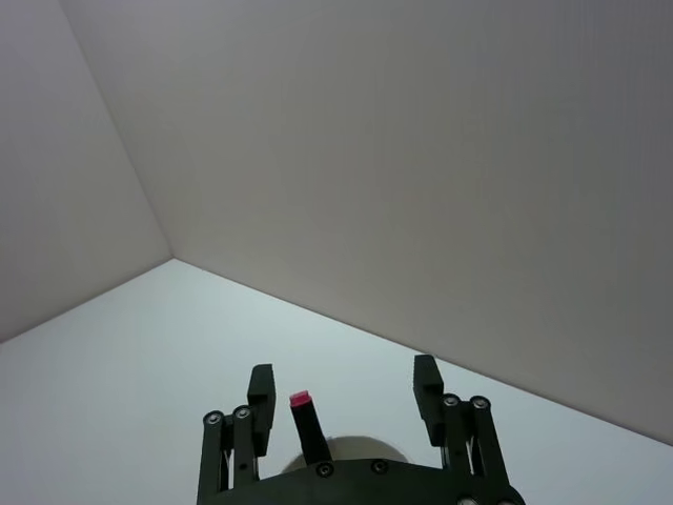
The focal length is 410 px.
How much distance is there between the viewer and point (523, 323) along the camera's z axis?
1.378 feet

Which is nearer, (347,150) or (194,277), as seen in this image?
(347,150)

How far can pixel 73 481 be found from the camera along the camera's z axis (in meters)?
0.47

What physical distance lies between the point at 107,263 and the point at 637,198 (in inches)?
33.66

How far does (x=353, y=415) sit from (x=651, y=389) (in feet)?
0.95

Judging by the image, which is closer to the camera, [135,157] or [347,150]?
[347,150]

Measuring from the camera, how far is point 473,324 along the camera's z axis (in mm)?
467

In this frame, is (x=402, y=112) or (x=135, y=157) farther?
(x=135, y=157)

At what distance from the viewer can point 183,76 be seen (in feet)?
2.09

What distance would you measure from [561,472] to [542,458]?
1.9cm

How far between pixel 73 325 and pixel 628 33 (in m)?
0.85

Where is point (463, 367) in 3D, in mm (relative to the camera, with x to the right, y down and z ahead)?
(152, 140, 501)

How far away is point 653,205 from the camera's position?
0.30 metres

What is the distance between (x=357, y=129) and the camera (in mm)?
471

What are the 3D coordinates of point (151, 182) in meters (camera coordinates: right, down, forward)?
(-0.412, -0.154, 0.907)

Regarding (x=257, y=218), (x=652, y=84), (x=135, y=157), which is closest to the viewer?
(x=652, y=84)

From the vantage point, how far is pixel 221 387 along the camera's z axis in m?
0.54

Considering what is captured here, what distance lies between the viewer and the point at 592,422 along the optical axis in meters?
0.40

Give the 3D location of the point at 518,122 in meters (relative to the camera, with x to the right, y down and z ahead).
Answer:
(0.152, -0.109, 0.346)

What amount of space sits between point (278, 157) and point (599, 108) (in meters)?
0.39

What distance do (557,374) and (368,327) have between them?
259mm

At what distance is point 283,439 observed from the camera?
457mm

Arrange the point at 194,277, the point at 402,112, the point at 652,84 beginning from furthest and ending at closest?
the point at 194,277 > the point at 402,112 > the point at 652,84
